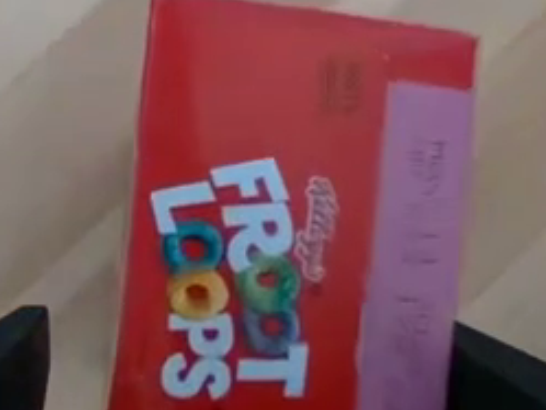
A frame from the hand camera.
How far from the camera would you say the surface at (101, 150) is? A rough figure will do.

Looks like 20 centimetres.

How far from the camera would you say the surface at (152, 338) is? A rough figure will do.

Looks like 8 centimetres.

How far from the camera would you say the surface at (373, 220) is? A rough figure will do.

Looks like 9 centimetres.

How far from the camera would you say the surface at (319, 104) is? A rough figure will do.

Looks like 9 centimetres.

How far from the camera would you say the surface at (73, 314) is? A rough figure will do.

Looks like 20 centimetres.

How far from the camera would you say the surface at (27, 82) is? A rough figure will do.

Looks like 20 centimetres.

